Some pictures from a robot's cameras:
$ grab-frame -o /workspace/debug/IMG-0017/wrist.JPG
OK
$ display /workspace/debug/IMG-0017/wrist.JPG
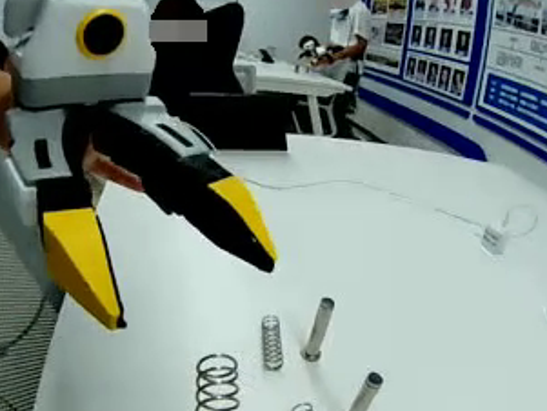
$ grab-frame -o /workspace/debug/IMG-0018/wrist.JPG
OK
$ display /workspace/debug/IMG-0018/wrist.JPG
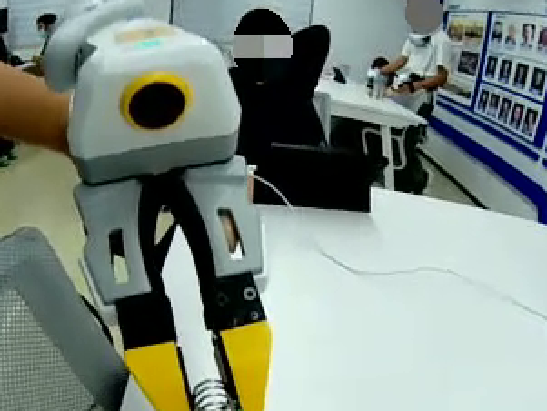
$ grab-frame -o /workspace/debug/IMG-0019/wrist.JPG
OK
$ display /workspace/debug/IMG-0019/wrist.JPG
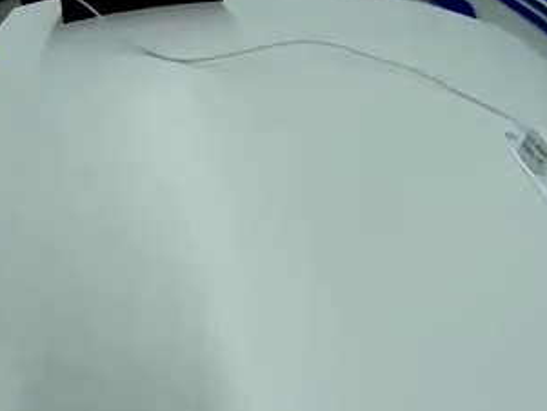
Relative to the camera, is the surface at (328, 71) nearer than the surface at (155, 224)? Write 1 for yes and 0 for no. 0
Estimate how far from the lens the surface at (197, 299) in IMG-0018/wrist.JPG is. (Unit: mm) 428
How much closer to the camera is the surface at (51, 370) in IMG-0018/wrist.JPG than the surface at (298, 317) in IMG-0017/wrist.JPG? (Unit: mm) 97
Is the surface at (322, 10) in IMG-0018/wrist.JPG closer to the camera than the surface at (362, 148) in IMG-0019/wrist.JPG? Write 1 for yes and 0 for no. 0
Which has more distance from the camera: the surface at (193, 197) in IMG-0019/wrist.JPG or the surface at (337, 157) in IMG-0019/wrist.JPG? surface at (337, 157) in IMG-0019/wrist.JPG
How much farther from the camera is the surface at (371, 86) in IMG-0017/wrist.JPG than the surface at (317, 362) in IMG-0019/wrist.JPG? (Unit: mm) 4147
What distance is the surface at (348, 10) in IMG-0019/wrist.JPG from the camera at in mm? 560
